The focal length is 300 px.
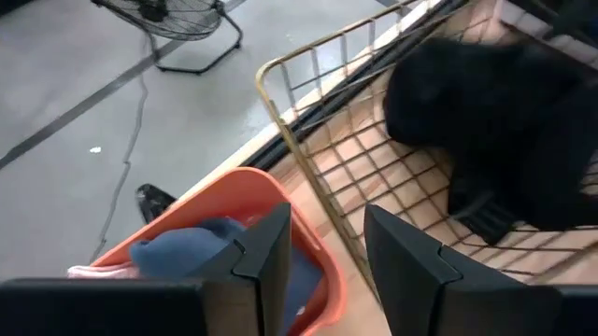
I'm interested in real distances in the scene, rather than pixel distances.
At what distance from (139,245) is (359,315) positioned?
200 mm

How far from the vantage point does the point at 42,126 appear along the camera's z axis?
1.556 meters

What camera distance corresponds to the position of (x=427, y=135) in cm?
27.9

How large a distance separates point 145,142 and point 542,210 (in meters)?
1.537

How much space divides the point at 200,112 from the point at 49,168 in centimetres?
77.3

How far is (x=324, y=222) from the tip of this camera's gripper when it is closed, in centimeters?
20.9

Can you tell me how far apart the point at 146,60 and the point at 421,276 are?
1922 mm

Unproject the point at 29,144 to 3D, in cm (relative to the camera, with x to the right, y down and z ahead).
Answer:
(-138.0, -13.6, 151.8)

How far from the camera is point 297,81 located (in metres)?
1.480

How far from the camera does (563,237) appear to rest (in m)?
0.286

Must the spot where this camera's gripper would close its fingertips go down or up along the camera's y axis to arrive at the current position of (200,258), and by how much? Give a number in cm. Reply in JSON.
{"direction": "down", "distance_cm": 4.7}

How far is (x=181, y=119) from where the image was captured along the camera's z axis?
1.469m

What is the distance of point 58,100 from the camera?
161.2cm

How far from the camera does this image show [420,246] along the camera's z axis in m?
0.073

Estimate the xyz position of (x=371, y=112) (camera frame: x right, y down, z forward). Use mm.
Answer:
(83, -70, 360)

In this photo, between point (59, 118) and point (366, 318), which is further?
point (59, 118)

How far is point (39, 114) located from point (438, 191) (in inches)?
79.51

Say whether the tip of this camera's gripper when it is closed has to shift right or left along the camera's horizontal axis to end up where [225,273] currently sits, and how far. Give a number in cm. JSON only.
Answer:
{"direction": "left", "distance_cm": 2.5}

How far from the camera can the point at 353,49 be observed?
152.4cm

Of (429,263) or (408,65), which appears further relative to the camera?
(408,65)

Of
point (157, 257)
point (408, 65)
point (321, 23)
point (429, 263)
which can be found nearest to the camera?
point (429, 263)

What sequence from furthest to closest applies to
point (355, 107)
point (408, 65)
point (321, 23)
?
point (321, 23) → point (355, 107) → point (408, 65)

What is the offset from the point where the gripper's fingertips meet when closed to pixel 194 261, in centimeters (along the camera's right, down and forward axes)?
(-9.1, 5.0, 12.0)

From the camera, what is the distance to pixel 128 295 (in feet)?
0.114

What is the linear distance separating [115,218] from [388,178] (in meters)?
1.338

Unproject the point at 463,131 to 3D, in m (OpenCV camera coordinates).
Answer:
(0.140, -0.034, 0.258)
